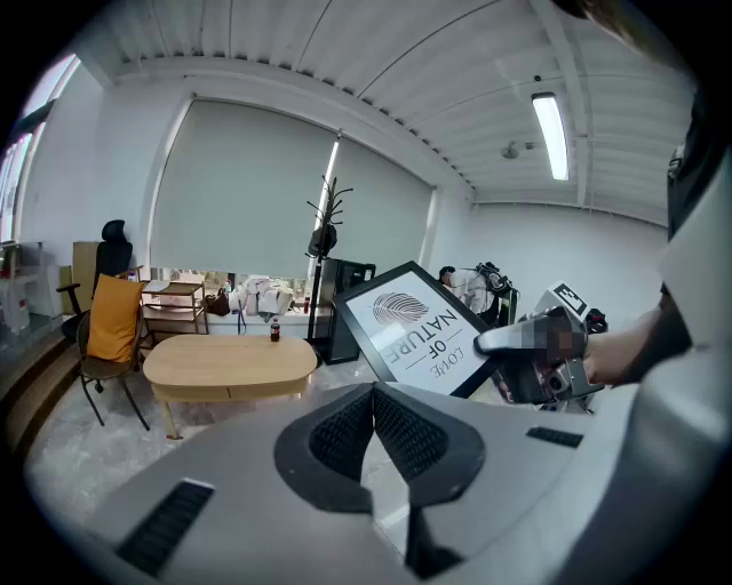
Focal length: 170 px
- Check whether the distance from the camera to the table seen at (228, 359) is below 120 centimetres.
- Yes
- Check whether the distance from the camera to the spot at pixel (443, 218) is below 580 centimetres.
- Yes
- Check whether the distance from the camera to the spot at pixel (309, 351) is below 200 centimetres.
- Yes
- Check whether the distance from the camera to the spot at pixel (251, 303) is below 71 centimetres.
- No
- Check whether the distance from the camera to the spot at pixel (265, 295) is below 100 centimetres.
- No
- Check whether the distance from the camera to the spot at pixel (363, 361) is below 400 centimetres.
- Yes
